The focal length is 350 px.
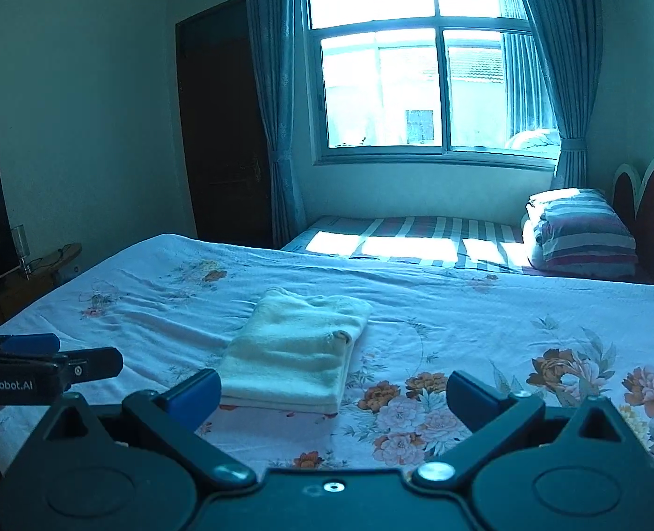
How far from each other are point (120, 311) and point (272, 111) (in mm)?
1868

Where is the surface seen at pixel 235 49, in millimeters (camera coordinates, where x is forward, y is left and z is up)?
(2266, 709, 1670)

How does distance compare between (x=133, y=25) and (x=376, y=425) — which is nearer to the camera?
(x=376, y=425)

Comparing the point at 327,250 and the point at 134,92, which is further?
the point at 134,92

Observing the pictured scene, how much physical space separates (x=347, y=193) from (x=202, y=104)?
1.445m

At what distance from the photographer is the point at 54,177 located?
1820mm

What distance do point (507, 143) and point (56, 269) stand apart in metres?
2.825

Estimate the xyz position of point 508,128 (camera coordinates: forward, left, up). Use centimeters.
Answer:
(190.7, -114.0, 89.8)

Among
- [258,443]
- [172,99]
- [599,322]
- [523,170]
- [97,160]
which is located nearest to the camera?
[258,443]

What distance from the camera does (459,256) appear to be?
1.568 meters

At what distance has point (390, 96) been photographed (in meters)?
2.121

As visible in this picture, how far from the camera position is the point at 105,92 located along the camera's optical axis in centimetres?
204.0

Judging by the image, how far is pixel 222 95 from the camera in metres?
2.443

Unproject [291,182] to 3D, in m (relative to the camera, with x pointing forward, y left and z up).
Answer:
(2.338, 0.244, 0.566)

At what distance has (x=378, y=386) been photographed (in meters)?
0.439

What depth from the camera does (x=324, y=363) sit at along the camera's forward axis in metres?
0.453

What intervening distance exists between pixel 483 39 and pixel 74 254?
2837 millimetres

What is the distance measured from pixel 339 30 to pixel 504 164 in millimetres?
1406

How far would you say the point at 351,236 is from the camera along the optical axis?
1.987 m

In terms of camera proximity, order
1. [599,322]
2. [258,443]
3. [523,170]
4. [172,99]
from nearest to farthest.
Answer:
[258,443] < [599,322] < [523,170] < [172,99]

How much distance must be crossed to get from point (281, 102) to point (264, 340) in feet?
6.642

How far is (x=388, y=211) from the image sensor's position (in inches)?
89.78

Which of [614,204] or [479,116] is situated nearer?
[614,204]
